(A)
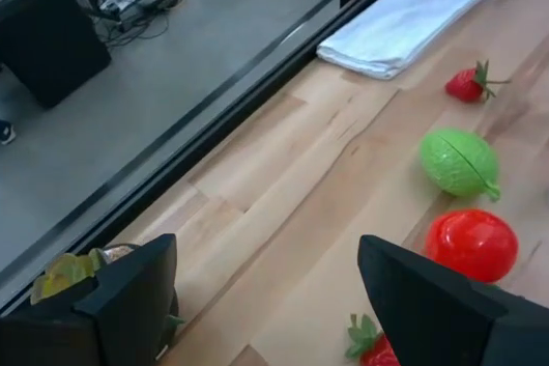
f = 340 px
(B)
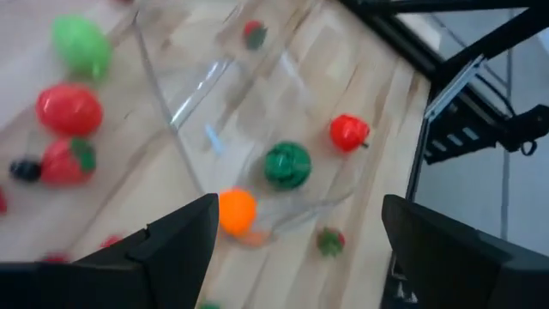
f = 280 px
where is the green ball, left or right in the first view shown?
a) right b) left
a
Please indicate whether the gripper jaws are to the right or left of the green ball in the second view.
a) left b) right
b
